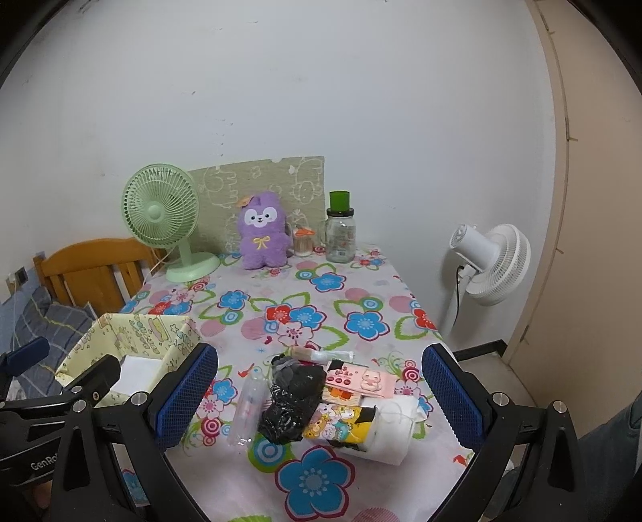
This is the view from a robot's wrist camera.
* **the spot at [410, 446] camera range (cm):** 22.2
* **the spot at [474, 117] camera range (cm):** 61.0
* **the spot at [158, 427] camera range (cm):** 5.5
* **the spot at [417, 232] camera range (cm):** 80.1
